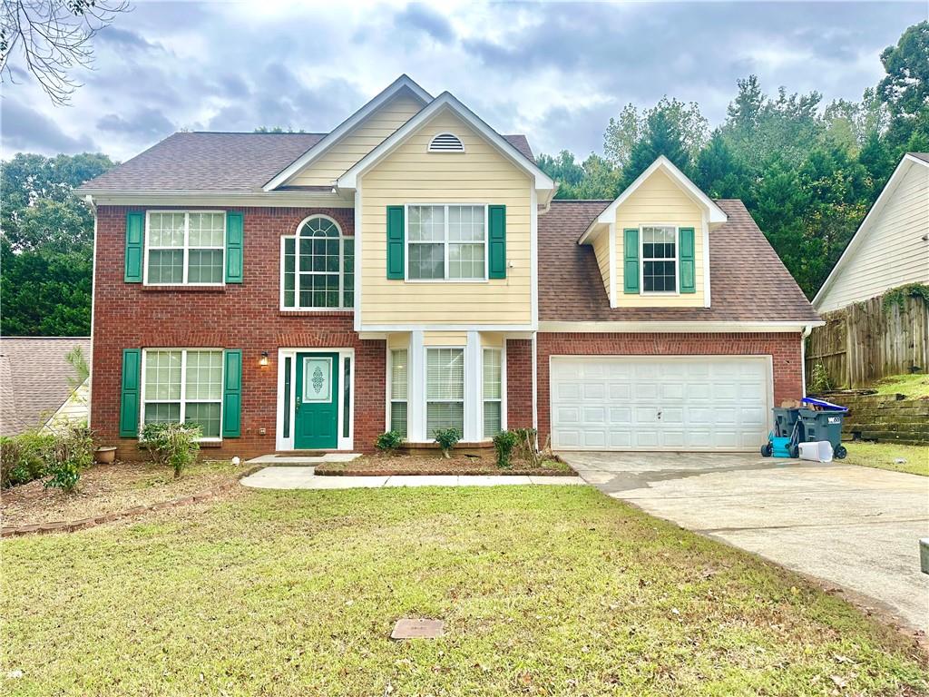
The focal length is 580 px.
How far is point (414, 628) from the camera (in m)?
3.689
